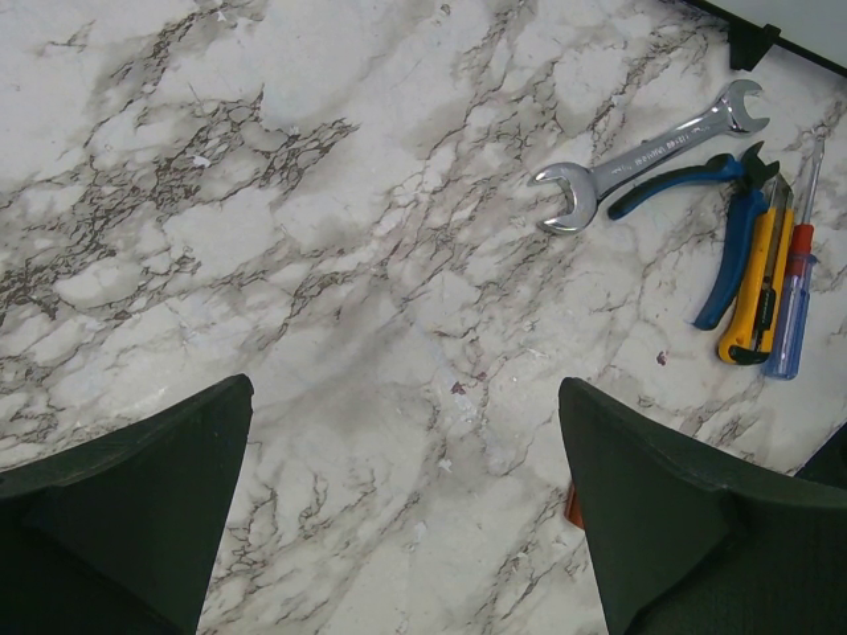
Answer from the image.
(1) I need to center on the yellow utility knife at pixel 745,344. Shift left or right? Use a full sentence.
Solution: Compared with the jaws, the yellow utility knife at pixel 745,344 is off to the right.
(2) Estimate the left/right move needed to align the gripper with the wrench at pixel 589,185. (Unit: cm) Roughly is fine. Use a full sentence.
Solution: Compared with the fingertips, the wrench at pixel 589,185 sits off to the side by 12 cm right.
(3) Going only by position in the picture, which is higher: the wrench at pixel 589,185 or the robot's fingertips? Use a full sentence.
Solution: In the picture, the wrench at pixel 589,185 appears higher than the robot's fingertips.
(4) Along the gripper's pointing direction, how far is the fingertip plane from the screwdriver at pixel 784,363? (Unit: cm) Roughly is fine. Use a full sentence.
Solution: Counting only the direction the gripper points, the screwdriver at pixel 784,363 is ahead of the jaw tips by 14 cm.
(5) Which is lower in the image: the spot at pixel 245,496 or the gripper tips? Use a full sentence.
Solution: The spot at pixel 245,496 is lower in the image.
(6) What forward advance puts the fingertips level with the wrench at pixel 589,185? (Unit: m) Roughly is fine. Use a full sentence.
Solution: The along-axis distance from the fingertips to the wrench at pixel 589,185 works out to 0.21 m.
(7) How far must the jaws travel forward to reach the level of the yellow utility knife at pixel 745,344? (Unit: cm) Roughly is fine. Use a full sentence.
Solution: Ignoring sideways offset, the yellow utility knife at pixel 745,344 is ahead of the fingertips along the gripper's axis by 14 cm.
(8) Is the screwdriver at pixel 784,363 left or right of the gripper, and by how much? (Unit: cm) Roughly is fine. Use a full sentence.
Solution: For the fingers to line up with the screwdriver at pixel 784,363, the hand should shift 27 cm right.
